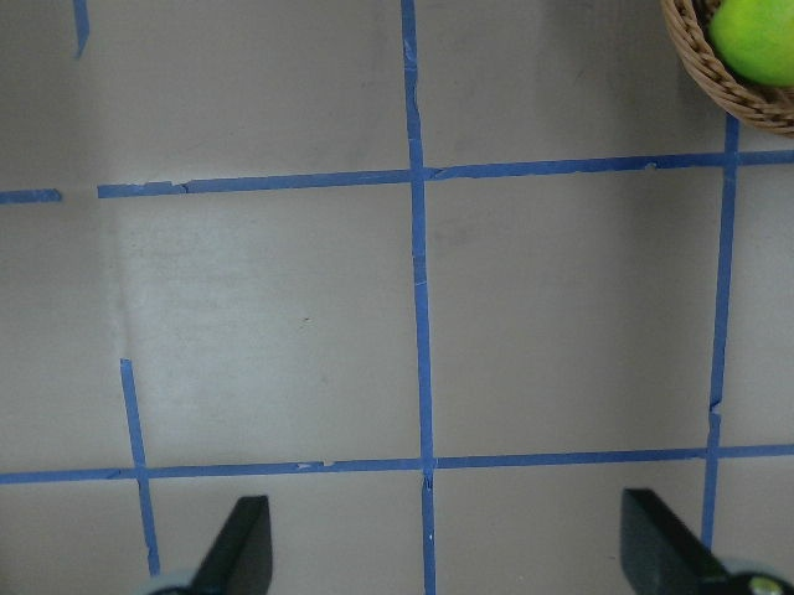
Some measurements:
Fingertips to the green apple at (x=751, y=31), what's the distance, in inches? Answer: 14.0 inches
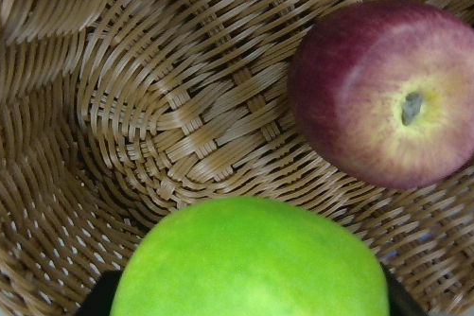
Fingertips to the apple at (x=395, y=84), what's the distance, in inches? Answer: 3.5 inches
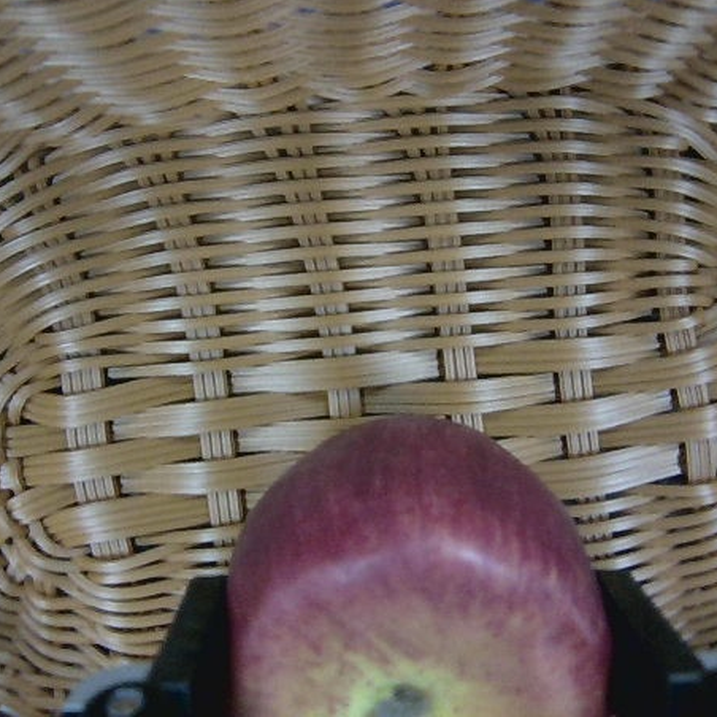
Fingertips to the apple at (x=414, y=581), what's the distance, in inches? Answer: 1.9 inches
